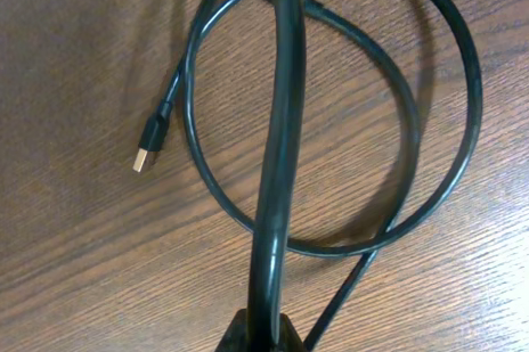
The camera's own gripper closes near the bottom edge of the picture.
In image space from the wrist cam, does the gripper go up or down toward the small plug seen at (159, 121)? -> Up.
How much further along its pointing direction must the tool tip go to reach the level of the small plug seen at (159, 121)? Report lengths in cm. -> Roughly 12.3 centimeters.
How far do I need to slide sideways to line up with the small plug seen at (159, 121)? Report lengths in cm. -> Left: 5.7 centimeters.
